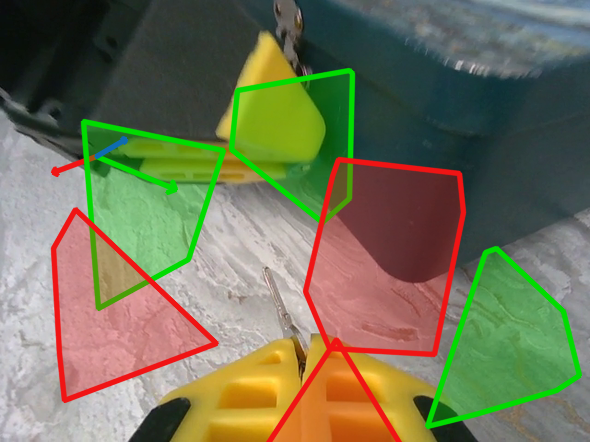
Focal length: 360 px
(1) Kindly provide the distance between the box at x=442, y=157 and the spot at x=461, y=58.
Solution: Somewhere around 23 mm.
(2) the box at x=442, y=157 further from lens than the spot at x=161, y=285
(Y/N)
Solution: N
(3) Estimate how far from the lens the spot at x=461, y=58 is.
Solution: Somewhere near 74 mm.
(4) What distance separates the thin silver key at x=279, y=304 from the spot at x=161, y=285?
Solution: 79 mm or so.
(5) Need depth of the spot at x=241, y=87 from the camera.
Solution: Estimated at 105 mm.
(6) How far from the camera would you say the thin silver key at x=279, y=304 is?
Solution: Somewhere near 178 mm.
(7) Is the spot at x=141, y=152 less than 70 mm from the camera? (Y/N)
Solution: N
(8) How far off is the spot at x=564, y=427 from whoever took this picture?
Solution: 124 mm from the camera.
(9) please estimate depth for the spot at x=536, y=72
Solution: The spot at x=536, y=72 sits about 72 mm away.
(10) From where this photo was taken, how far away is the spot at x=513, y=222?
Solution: Approximately 128 mm.
